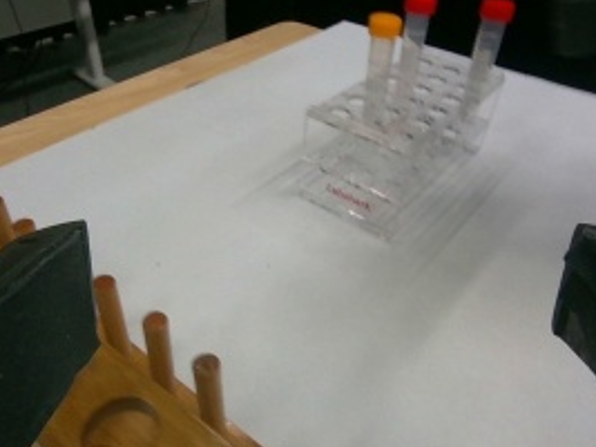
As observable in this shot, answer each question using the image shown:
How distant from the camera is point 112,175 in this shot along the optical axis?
375 mm

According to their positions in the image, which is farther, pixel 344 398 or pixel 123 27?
pixel 123 27

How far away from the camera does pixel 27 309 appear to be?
0.221 feet

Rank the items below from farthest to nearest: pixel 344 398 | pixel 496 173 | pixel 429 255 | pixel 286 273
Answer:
pixel 496 173
pixel 429 255
pixel 286 273
pixel 344 398

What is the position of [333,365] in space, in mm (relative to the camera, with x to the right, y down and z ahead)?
(19, 76, 259)

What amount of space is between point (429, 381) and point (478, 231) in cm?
13.7

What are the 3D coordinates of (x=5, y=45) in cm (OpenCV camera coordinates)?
(-118.3, -71.9, 189.3)

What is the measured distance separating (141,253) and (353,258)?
13.9 centimetres

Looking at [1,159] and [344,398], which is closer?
[344,398]

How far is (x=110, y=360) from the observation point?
157 millimetres

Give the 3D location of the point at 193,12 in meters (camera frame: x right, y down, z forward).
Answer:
(-0.540, -1.085, 2.459)

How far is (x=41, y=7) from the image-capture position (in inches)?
60.84

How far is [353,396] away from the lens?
0.246 meters

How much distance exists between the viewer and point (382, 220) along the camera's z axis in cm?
34.4

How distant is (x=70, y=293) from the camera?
7.8 centimetres

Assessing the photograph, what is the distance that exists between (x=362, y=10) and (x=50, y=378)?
4.365 ft

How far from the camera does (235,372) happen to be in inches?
9.90

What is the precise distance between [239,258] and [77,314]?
235mm

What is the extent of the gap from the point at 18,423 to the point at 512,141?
1.508 feet

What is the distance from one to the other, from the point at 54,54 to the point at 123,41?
0.306m

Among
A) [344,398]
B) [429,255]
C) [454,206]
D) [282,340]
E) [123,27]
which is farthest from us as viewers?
[123,27]

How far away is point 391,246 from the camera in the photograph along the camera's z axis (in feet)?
1.096

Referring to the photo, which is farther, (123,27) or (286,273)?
(123,27)
